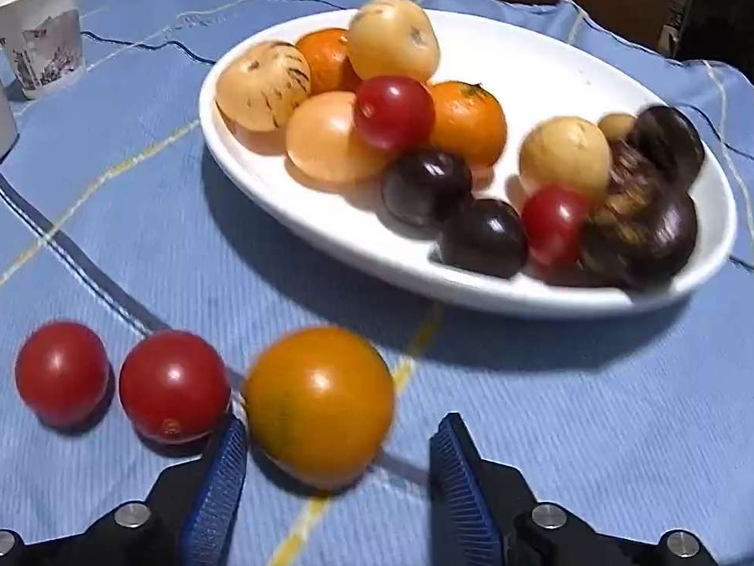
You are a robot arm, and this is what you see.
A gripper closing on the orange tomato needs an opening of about 4 cm.
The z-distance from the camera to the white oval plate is 27 cm.
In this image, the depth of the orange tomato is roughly 10 cm.
